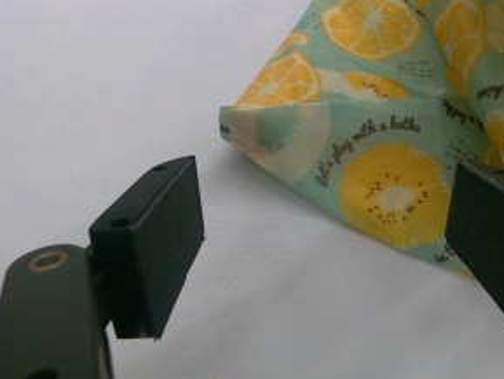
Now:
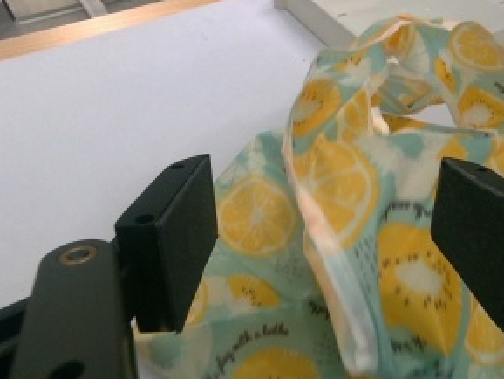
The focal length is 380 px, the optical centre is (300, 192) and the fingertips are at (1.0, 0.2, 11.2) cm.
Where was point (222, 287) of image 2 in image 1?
[337, 78]
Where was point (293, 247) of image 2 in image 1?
[420, 50]
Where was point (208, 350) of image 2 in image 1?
[325, 134]
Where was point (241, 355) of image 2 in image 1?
[361, 146]
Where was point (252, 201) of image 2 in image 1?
[365, 6]
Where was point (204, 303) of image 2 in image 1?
[319, 88]
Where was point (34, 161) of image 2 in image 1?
out of view
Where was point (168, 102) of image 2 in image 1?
out of view
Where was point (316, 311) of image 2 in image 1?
[451, 113]
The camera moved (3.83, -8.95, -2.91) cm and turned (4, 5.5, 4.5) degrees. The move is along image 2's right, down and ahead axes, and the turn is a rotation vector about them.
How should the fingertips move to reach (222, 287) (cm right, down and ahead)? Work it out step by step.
Same point in image 1: (337, 78)
Lens distortion: small
With the camera's turn undone = (337, 78) rotated by (-4, -5.5, -4.5) degrees = (292, 106)
Shift in y = 106 - 287 = -181 px
Pixels from centre = 106 - 192 = -86 px
Depth = (focal length × move down - pixels from centre × move ahead) / shift = (380 × (-8.95) - (-86) × (-2.91)) / (-181) = (-3401 - 250.26) / (-181) = -3651.26 / (-181) = 20.2 cm
Right of the camera = (x - centre x) × depth / focal length = (222 - 300) × 20.2 / 380 = -4.1 cm
Down from the camera = (y - centre y) × depth / focal length = (287 - 192) × 20.2 / 380 = 5.0 cm
From the fingertips = (right, down, depth) - fingertips = (-4.1, 5.0, 20.2) - (1.0, 0.2, 11.2) = (-5.1, 4.8, 9.0) cm
Between the fingers? no
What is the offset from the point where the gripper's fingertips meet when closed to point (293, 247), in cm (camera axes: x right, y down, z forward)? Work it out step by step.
Same point in image 1: (420, 50)
Lens distortion: small
With the camera's turn undone = (420, 50) rotated by (-4, -5.5, -4.5) degrees = (369, 75)
Shift in y = 75 - 247 = -172 px
Pixels from centre = 75 - 192 = -117 px
Depth = (focal length × move down - pixels from centre × move ahead) / shift = (380 × (-8.95) - (-117) × (-2.91)) / (-172) = (-3401 - 340.47) / (-172) = -3741.47 / (-172) = 21.8 cm
Right of the camera = (x - centre x) × depth / focal length = (293 - 300) × 21.8 / 380 = -0.4 cm
Down from the camera = (y - centre y) × depth / focal length = (247 - 192) × 21.8 / 380 = 3.2 cm
From the fingertips = (right, down, depth) - fingertips = (-0.4, 3.2, 21.8) - (1.0, 0.2, 11.2) = (-1.4, 3.0, 10.6) cm
Between the fingers? no
